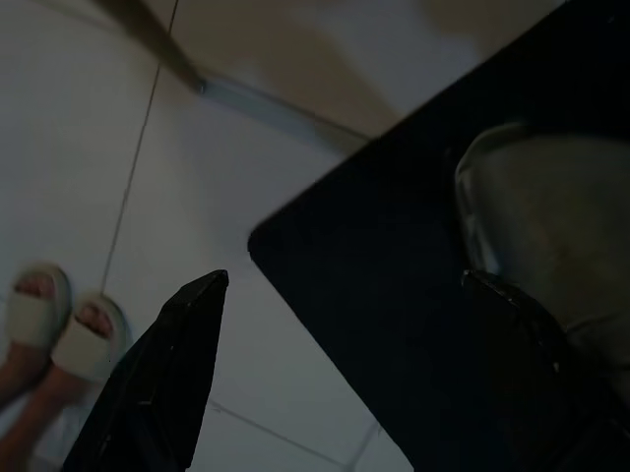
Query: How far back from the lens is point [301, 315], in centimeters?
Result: Roughly 54.5 centimeters.
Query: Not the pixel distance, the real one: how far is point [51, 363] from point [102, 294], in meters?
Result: Roughly 0.124 meters in a straight line.
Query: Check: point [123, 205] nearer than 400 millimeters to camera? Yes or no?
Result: No.
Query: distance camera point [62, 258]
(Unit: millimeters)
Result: Its depth is about 592 millimeters.
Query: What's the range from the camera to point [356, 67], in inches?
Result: Around 18.4 inches.
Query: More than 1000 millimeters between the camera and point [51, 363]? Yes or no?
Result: No.
